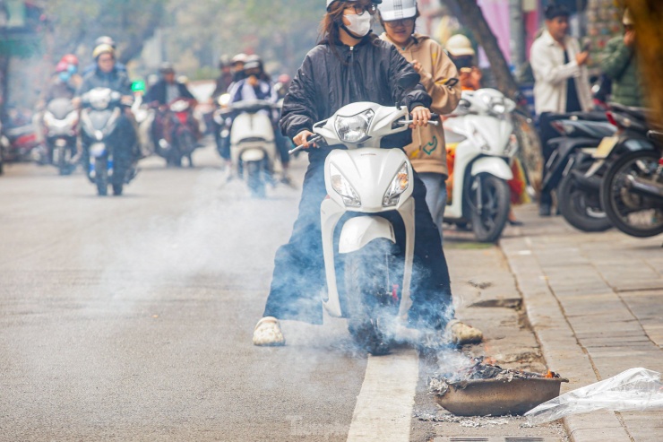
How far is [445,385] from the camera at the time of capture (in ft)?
26.7

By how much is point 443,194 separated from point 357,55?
152cm

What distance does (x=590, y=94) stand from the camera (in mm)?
20830

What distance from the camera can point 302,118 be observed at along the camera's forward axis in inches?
409

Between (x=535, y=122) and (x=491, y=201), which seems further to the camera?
(x=535, y=122)

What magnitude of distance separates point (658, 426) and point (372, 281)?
2.70 meters

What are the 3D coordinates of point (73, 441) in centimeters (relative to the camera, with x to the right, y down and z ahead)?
(-88, 75, 742)

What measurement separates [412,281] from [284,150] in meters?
18.1

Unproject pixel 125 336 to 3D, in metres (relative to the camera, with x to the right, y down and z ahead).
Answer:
(-1.03, 0.58, 10.94)

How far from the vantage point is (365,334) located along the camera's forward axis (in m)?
9.92

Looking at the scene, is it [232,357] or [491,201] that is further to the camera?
[491,201]

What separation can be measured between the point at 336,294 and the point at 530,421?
2.39 metres

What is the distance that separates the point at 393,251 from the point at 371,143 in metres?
0.51

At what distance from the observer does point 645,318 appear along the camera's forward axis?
36.8ft

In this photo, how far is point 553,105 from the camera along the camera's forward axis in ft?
68.0

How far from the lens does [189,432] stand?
25.1ft

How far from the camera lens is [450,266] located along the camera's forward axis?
1559cm

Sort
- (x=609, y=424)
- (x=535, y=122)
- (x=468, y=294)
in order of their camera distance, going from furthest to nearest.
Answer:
(x=535, y=122) > (x=468, y=294) > (x=609, y=424)

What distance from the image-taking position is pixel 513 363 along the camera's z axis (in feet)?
32.3

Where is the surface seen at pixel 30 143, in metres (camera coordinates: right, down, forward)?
(-6.43, -1.64, 46.65)

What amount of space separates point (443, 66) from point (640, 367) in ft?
9.72

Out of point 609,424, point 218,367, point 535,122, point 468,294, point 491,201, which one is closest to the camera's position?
point 609,424

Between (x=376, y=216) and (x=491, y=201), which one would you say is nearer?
(x=376, y=216)
